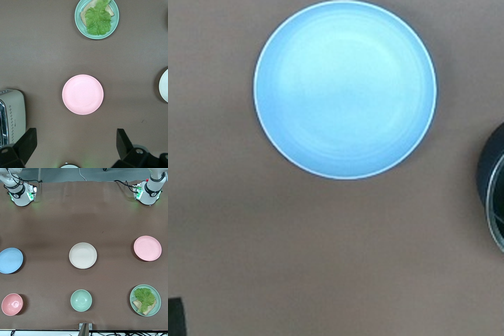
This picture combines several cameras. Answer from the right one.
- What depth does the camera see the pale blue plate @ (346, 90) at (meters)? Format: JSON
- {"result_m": 0.615}
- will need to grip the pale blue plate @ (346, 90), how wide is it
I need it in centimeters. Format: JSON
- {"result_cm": 20.2}
